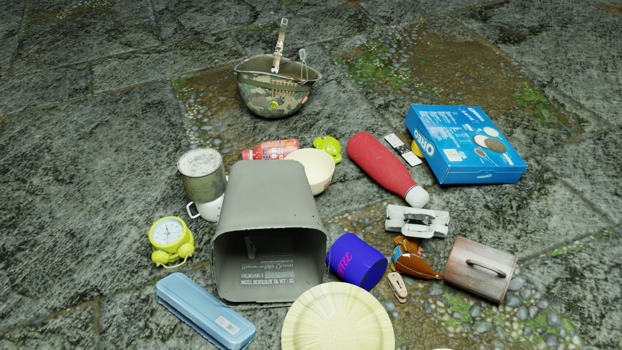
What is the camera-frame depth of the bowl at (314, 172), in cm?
99.4
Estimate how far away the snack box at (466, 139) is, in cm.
104.0
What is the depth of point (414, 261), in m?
0.809
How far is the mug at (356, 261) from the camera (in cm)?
83.2
